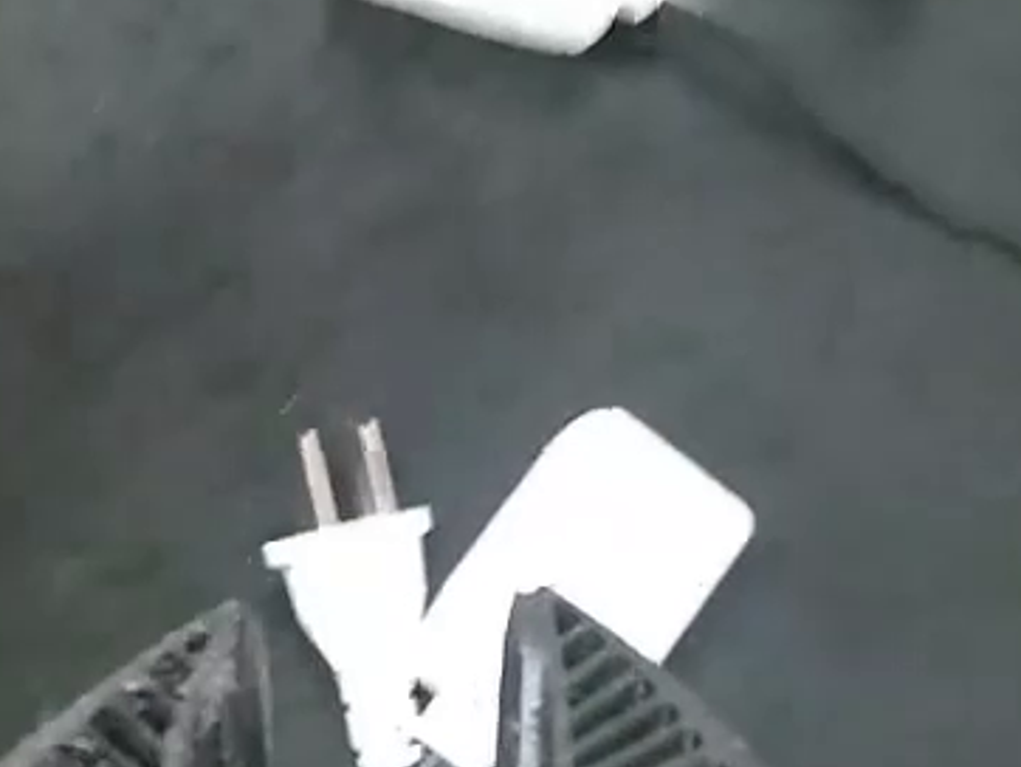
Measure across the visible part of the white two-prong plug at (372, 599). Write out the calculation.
Real span ≈ 2.1 cm
Opposite edges: (290, 596), (425, 601)
Span in pixels = √((425 − 290)² + (601 − 596)²) = 135 px
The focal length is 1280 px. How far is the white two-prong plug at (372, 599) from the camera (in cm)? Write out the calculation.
Depth = focal length × real span / span in pixels = 1280 × 2.1 / 135 = 19.9 cm
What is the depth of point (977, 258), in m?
0.231
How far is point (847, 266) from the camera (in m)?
0.227
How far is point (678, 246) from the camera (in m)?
0.224
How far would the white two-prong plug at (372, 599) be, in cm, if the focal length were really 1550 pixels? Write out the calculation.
Depth = focal length × real span / span in pixels = 1550 × 2.1 / 135 = 24.1 cm
